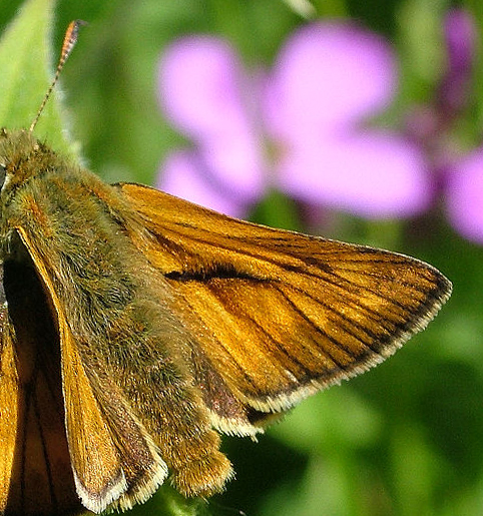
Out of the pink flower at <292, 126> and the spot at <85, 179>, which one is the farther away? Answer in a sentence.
It would be the pink flower at <292, 126>.
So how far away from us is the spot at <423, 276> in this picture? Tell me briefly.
7.2 cm, roughly.
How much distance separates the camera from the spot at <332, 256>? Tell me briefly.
7.4 cm.
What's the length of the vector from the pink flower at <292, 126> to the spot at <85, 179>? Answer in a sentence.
It comes to 4.1 cm.
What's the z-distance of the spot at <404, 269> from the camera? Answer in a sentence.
The camera is 7.3 cm from the spot at <404, 269>.
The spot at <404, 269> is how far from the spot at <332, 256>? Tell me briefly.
Approximately 0.3 cm.
